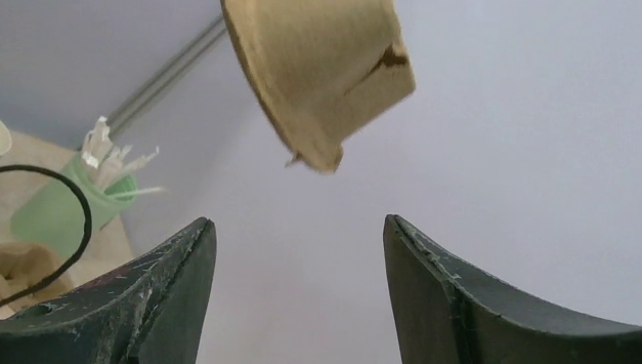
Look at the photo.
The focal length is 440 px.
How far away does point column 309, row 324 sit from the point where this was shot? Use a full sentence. Looking through the camera, point column 309, row 324 is about 679 mm away.
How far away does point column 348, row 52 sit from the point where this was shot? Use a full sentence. Looking through the camera, point column 348, row 52 is about 133 mm away.
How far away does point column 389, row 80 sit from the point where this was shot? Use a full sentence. Looking through the camera, point column 389, row 80 is about 159 mm away.
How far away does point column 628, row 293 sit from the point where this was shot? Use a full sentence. Looking through the camera, point column 628, row 293 is about 533 mm away.
